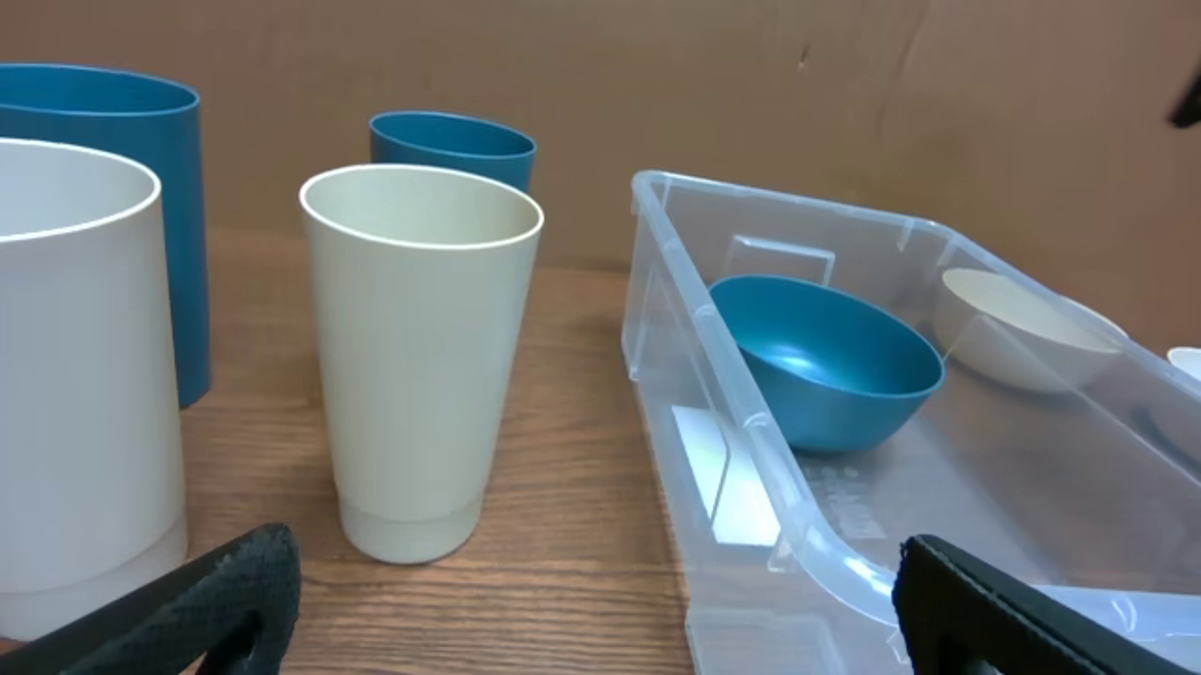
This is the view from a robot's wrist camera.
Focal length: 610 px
If fog creeps into the image from the bottom edge, which of the cream tumbler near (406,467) or the blue cup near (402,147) is swallowed first?
the cream tumbler
Which side of the image has the blue cup in it, left or right?
left
Which way, right or left, is the correct direction to pan the camera to centre the blue cup?
left
